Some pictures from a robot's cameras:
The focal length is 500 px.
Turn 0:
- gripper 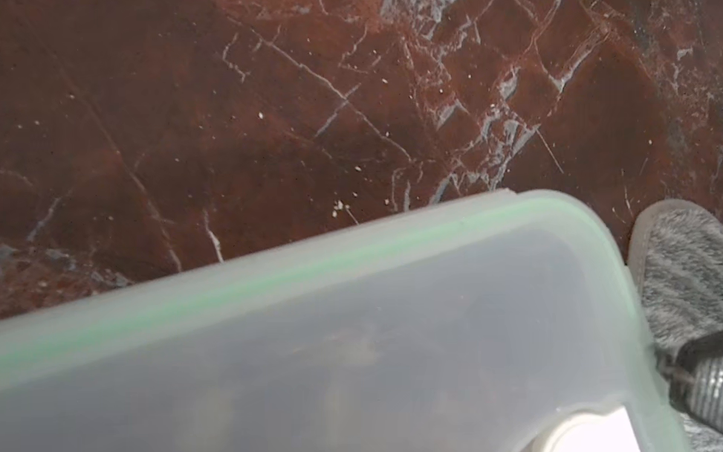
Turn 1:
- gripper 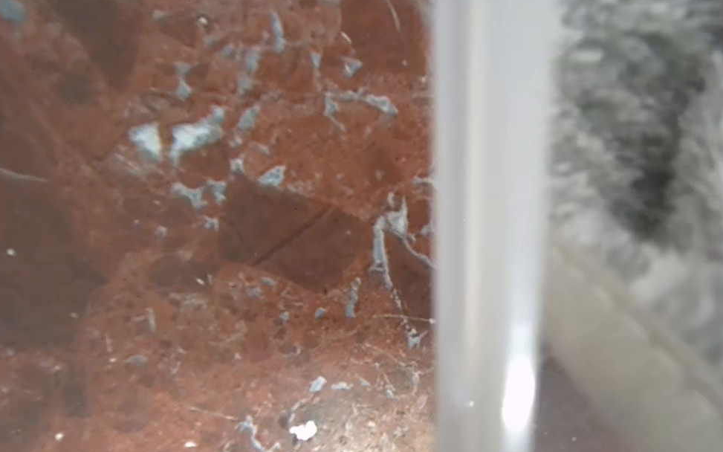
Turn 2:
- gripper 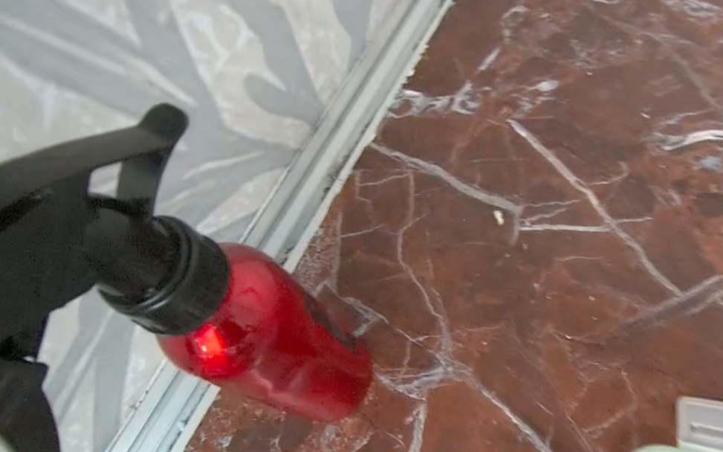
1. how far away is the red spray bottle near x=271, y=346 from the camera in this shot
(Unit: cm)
approximately 18.8 centimetres
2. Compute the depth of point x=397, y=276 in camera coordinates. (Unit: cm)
approximately 28.7 centimetres
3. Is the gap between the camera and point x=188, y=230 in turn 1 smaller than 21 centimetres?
yes
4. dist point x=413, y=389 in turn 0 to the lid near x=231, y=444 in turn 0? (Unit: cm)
approximately 6.2 centimetres
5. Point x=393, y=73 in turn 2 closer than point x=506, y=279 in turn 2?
no
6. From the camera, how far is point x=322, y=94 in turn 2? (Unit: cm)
approximately 41.8 centimetres
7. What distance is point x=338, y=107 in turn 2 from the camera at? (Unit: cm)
approximately 40.8 centimetres
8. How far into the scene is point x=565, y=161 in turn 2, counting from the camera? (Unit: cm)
approximately 28.6 centimetres
